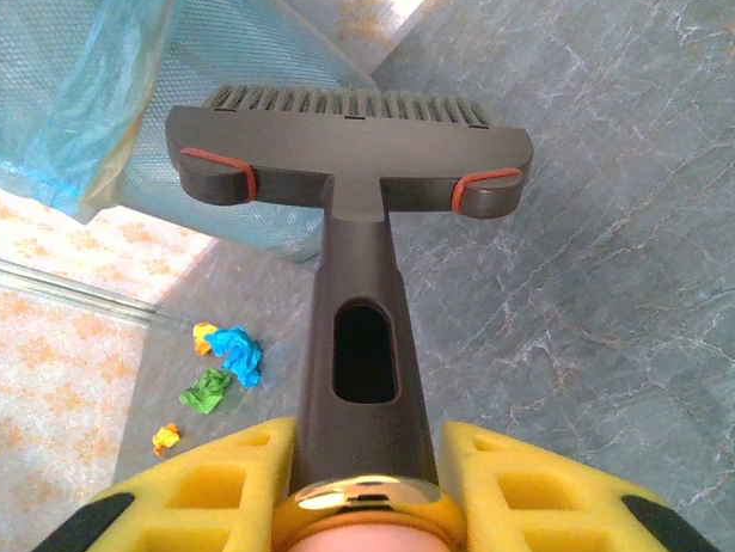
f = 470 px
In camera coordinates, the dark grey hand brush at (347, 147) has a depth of 164 mm.
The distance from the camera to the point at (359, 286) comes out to 103 mm.
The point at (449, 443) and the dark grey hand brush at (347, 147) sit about 114 mm from each other.
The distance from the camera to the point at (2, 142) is 309 mm.
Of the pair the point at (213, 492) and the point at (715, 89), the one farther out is the point at (715, 89).
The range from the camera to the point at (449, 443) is 81 mm.
